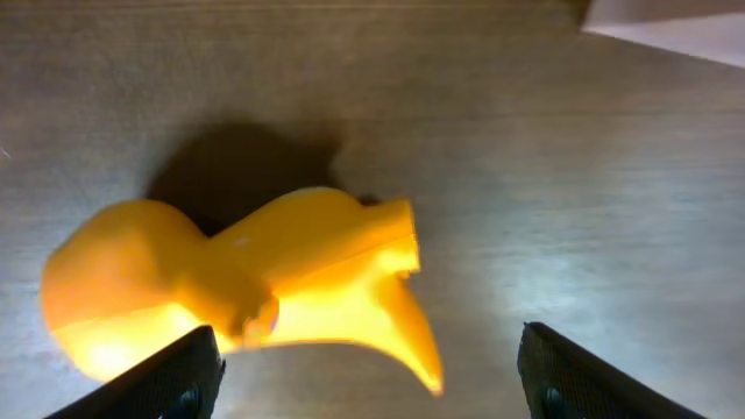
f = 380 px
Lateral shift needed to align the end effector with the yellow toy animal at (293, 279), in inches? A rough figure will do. 1 inch to the left.
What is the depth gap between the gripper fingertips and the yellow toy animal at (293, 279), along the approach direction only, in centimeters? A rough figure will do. 3 centimeters.
